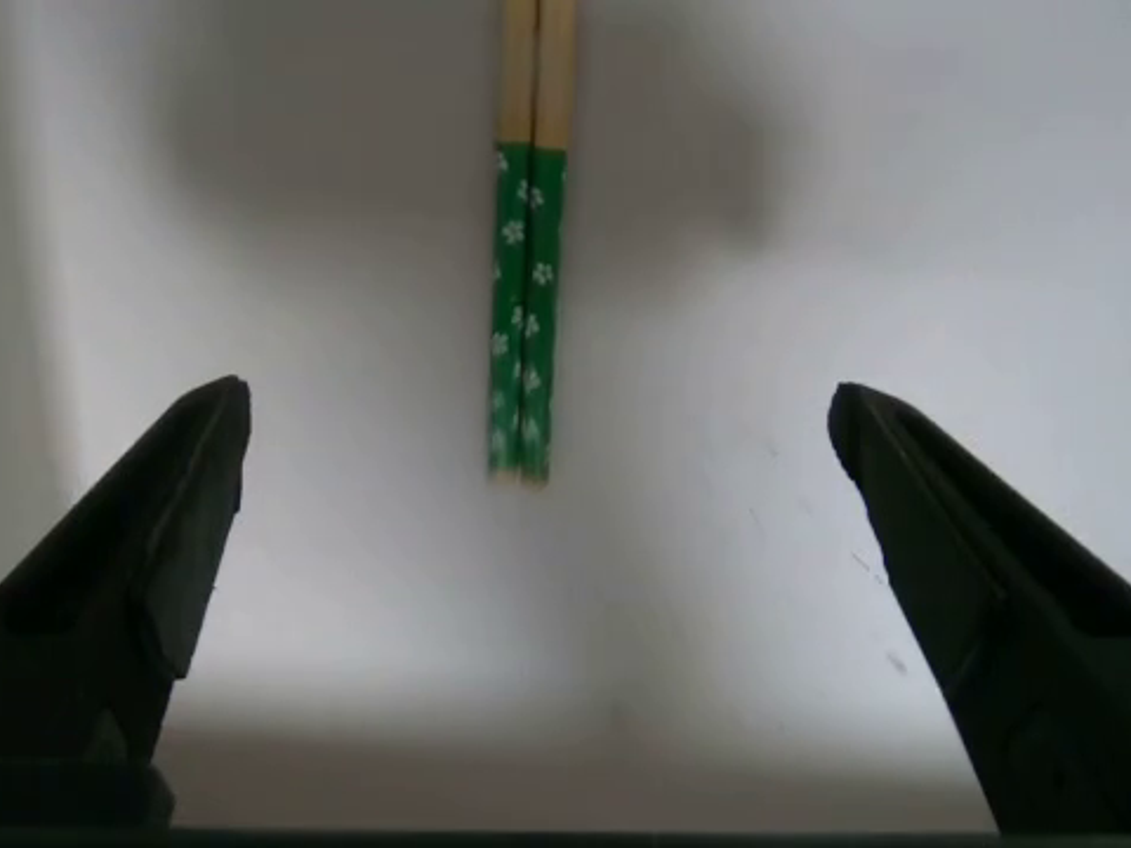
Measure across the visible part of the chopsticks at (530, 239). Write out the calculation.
Physical size ≈ 1.4 cm
Edges: (494, 238), (560, 241)
Size in the image = √((560 - 494)² + (241 - 238)²) = 66 px
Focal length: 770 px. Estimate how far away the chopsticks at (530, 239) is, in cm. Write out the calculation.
Distance from the camera = focal length · physical size / size in the image = 770 · 1.4 / 66 = 16.3 cm
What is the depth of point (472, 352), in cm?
18.0
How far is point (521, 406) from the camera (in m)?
0.180
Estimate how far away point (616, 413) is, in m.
0.182
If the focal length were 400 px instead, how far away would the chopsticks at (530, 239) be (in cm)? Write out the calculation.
Distance from the camera = focal length · physical size / size in the image = 400 · 1.4 / 66 = 8.5 cm
